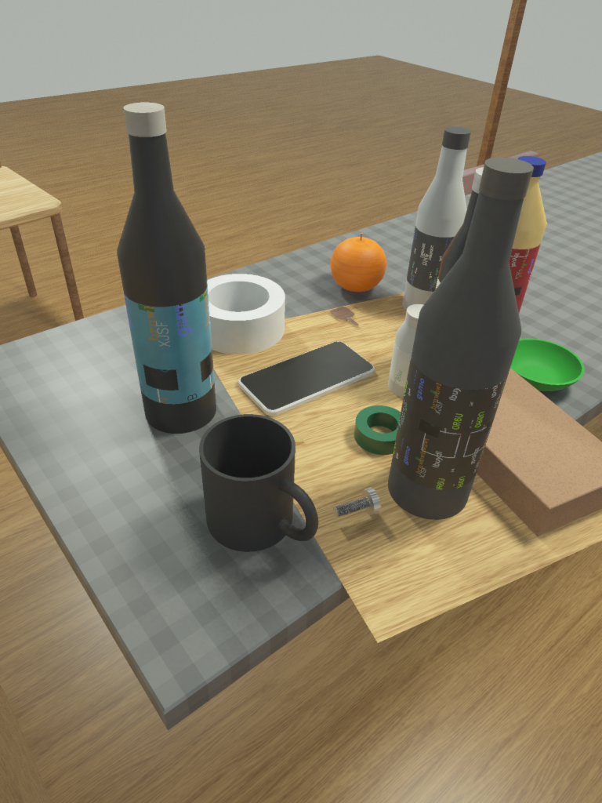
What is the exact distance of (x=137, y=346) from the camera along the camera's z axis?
560 mm

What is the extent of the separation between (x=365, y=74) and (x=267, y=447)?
5.620m

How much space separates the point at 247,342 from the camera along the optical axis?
0.718 m

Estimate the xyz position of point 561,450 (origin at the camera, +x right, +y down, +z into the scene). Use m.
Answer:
(0.244, 0.046, 0.560)

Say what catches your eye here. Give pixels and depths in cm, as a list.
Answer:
- bottle (462,356): 42.7 cm

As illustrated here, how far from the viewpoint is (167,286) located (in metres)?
0.509

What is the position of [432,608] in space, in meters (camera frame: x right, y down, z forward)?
(0.103, 0.163, 0.471)

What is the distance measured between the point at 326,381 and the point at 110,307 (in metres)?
1.658

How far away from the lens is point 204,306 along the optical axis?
549 mm

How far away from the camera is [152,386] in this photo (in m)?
0.581

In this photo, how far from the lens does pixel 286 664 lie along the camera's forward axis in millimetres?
1159

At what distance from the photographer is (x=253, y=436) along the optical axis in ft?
1.713

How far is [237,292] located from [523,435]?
0.401m

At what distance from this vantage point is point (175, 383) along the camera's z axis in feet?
1.883

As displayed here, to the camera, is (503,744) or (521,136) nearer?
(503,744)

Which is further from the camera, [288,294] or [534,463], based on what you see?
[288,294]

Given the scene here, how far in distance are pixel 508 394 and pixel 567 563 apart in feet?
3.011

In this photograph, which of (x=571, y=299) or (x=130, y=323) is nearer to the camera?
(x=130, y=323)
